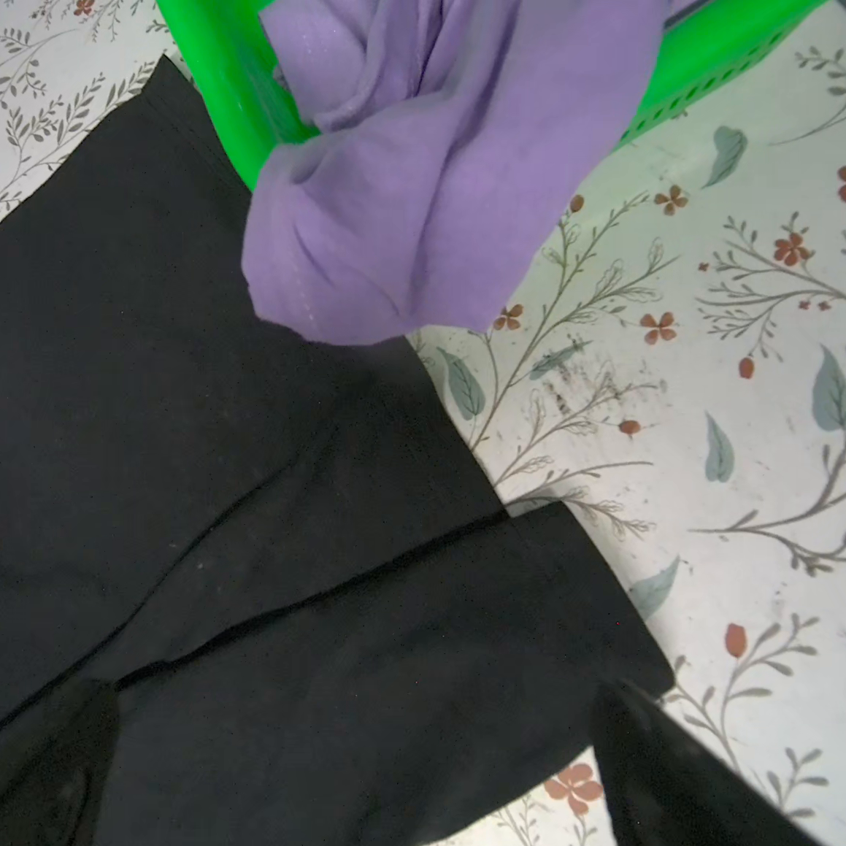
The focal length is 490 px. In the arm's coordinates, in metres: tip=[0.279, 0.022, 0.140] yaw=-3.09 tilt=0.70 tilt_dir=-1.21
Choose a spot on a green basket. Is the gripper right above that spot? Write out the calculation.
Green basket: at (728, 34)
Where the gripper would land: (422, 611)
Offset right in the picture ≈ 0.095 m
Offset up in the picture ≈ 0.149 m
Picture right, in the arm's axes = (cos(yaw), sin(yaw)) = (cos(-3.09), sin(-3.09)) = (-0.999, -0.052)
Picture up, in the arm's axes = (-sin(yaw), cos(yaw)) = (0.052, -0.999)
Move = offset right × picture right + offset up × picture up = 0.095 × (-0.999, -0.052) + 0.149 × (0.052, -0.999) = (-0.087, -0.154) m
Target = tip + move = (0.279, 0.022) + (-0.087, -0.154) = (0.192, -0.132) m
Distance to move = √((-0.087)² + (-0.154)²) = 0.177 m
Lined up (within 0.02 m)? 0.177 ≥ 0.02, so no
